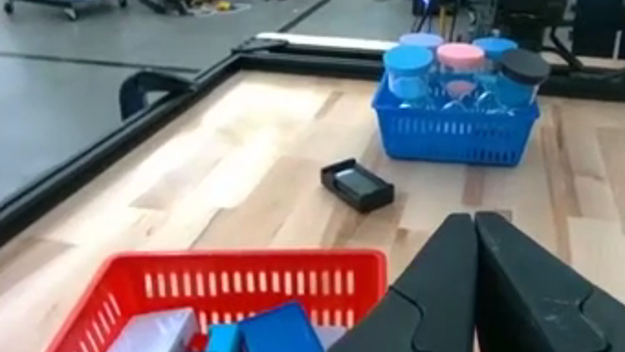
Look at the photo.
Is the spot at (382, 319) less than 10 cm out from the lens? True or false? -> true
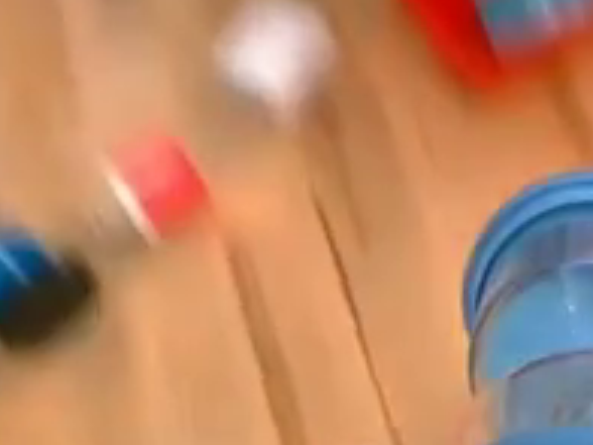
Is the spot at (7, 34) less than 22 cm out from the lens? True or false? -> false
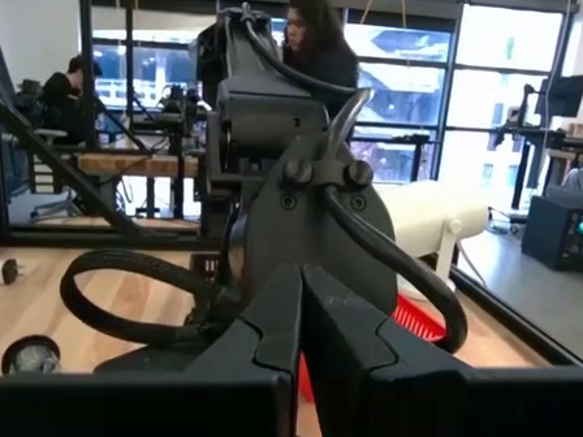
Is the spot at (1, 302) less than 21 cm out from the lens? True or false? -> false
